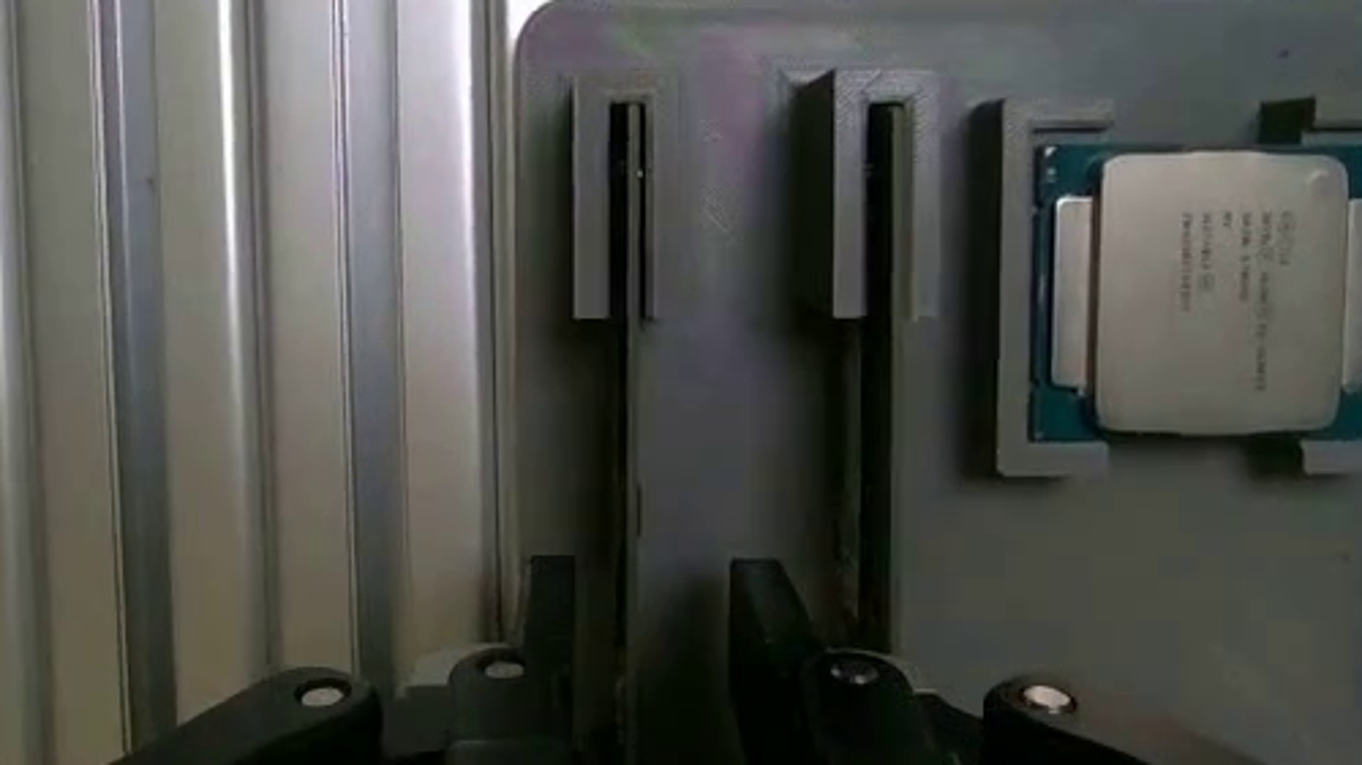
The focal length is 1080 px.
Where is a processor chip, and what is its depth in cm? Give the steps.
Location: (1218, 243)
Endpoints: (1221, 153), (1221, 434)
Size in pixels = 434 - 153 = 281 px
Physical size: about 4.3 cm
Distance from the camera = focal length * physical size / size in pixels = 1080 * 4.3 / 281 = 16.5 cm
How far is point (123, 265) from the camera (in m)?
0.186
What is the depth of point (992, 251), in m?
0.169
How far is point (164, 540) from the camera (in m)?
0.188
